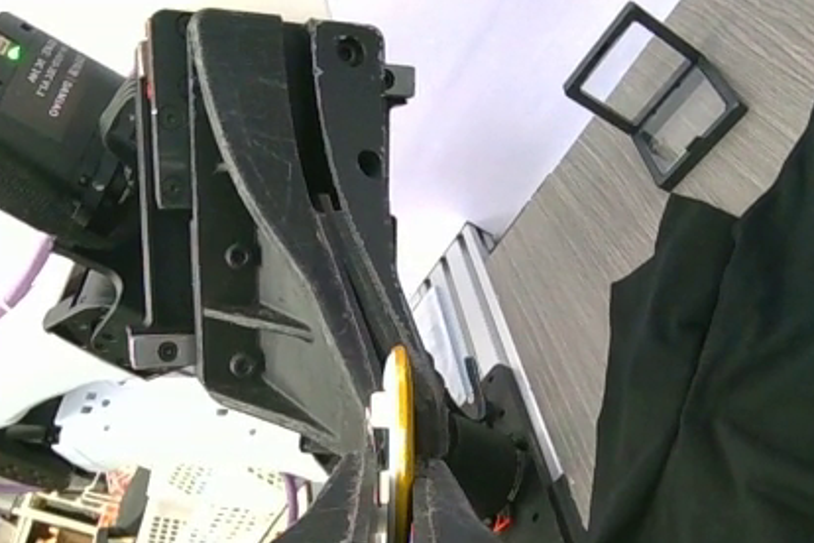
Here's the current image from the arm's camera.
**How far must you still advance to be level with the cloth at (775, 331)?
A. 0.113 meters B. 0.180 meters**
B. 0.180 meters

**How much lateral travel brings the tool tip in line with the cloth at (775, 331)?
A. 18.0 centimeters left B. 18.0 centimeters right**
B. 18.0 centimeters right

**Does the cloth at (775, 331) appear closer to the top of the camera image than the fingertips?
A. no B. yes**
B. yes

